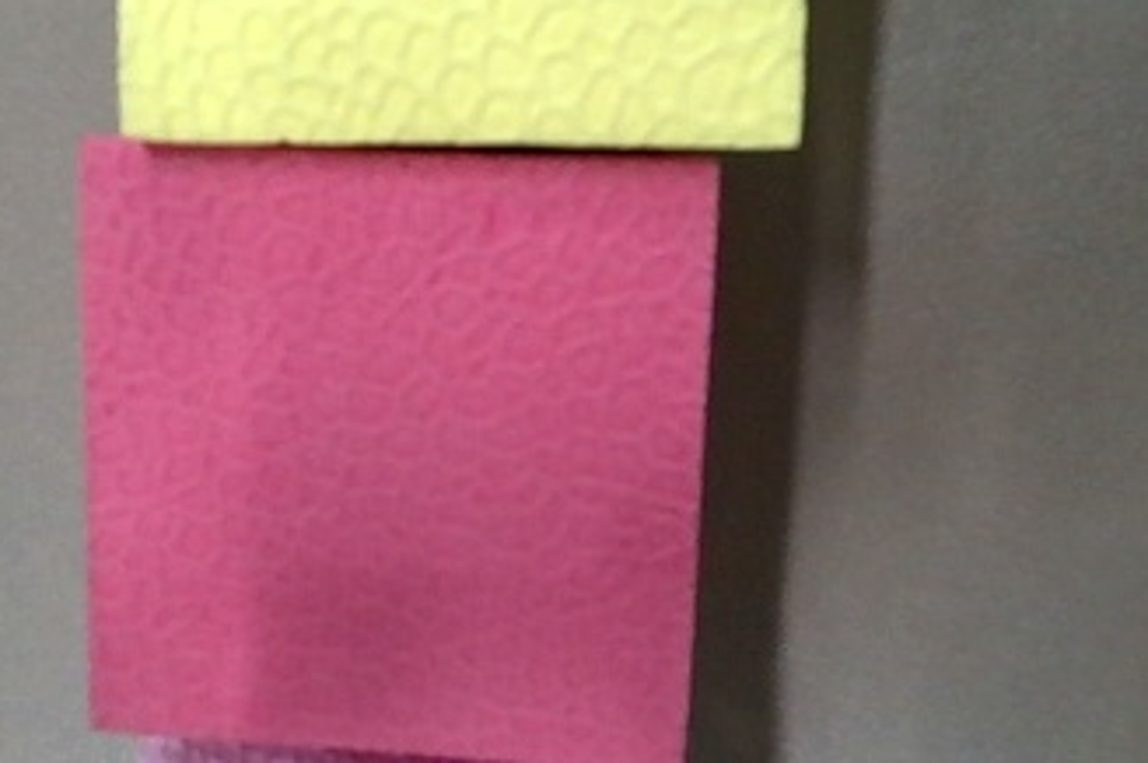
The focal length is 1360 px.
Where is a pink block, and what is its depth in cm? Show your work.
Location: (400, 383)
Endpoints: (88, 450), (697, 466)
Size in the image = √((697 − 88)² + (466 − 450)²) = 609 px
Physical size ≈ 5.8 cm
Depth = focal length × physical size ÷ size in the image = 1360 × 5.8 ÷ 609 = 13.0 cm
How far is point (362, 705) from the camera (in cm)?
13.1
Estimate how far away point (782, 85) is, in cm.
11.3
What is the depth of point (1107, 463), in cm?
17.6
